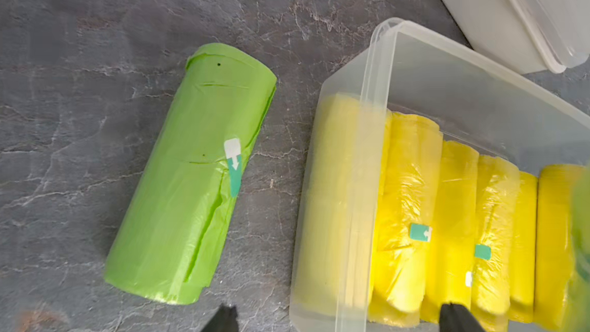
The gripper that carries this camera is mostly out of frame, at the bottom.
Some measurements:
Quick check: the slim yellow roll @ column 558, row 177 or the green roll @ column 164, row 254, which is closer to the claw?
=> green roll
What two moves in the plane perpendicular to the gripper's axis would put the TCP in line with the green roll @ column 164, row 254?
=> 8.0 cm to the left, 3.1 cm down
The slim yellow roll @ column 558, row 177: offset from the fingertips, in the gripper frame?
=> 20.8 cm to the right, 9.1 cm down, 20.7 cm forward
